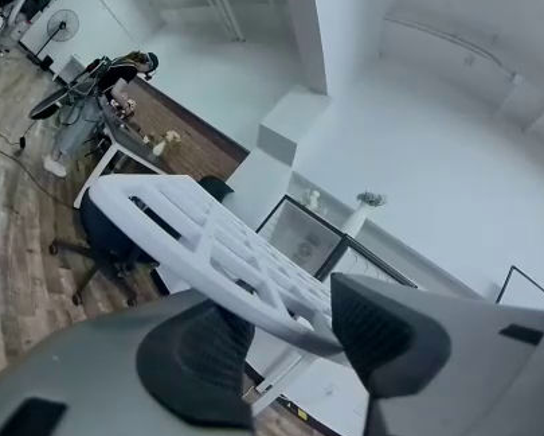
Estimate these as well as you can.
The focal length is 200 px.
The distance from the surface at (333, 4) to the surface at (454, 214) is one hundred fifty-three centimetres.
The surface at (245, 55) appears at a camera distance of two hundred thirteen centimetres.
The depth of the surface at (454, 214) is one hundred six centimetres.
